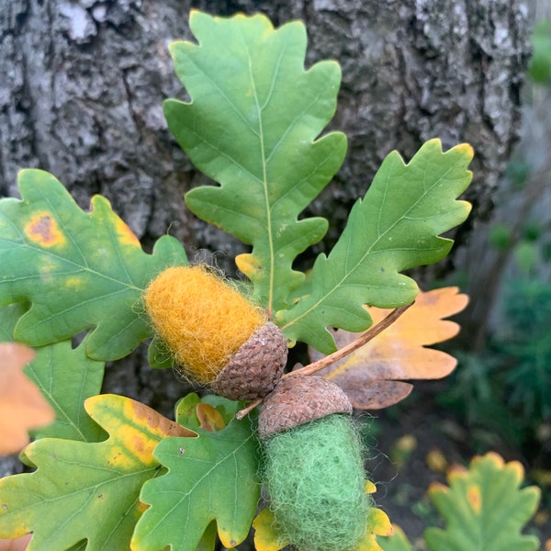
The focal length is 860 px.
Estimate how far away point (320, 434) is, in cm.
18.3
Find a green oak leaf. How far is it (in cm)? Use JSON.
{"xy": [258, 140], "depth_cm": 20.0}
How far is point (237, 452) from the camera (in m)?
0.19
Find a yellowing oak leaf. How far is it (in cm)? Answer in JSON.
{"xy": [397, 352], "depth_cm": 22.6}
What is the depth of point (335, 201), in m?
0.28
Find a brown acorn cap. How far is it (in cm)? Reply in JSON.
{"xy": [300, 403], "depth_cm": 18.6}
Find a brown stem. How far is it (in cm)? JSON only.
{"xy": [336, 354], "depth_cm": 20.3}
